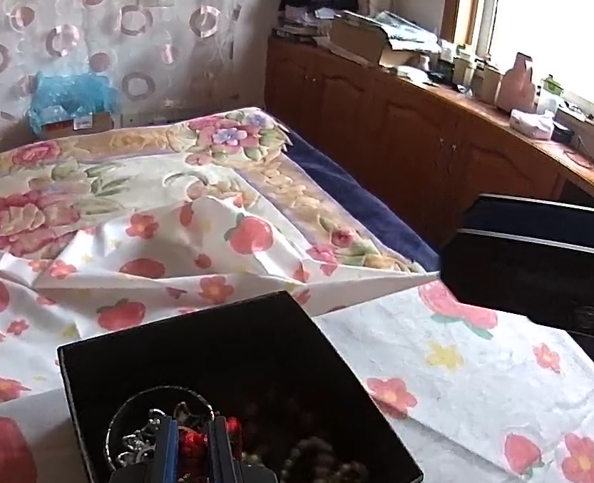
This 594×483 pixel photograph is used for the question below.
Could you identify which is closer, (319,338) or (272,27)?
(319,338)

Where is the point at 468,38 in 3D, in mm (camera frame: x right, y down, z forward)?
(816, -936, 1744)

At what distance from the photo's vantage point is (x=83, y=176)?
1008 mm

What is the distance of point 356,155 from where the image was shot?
71.22 inches

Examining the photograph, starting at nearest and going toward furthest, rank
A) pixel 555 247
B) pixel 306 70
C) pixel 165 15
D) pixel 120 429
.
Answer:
1. pixel 555 247
2. pixel 120 429
3. pixel 165 15
4. pixel 306 70

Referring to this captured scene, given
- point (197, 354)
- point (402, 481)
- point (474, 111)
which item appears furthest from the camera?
point (474, 111)

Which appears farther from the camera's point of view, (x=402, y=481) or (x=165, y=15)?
(x=165, y=15)

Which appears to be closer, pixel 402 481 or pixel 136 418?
pixel 402 481

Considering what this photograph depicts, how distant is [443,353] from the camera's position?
1.019ft

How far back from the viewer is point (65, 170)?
1.016 metres

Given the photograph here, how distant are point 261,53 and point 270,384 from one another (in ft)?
7.007

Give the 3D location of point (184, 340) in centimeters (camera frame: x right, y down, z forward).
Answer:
(-5.7, 5.0, 21.4)

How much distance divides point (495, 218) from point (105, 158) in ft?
3.743

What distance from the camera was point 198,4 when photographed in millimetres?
1762

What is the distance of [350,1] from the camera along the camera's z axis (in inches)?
74.59

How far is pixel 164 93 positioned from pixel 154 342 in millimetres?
1914

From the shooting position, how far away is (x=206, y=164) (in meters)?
1.151

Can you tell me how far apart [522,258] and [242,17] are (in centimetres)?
215.5

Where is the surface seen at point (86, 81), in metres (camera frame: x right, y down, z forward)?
(-0.853, -0.730, 1.656)

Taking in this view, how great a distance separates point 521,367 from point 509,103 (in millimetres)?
1402

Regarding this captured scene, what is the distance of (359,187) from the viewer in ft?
3.823

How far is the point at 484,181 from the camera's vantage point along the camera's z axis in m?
1.340

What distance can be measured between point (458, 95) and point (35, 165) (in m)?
1.415
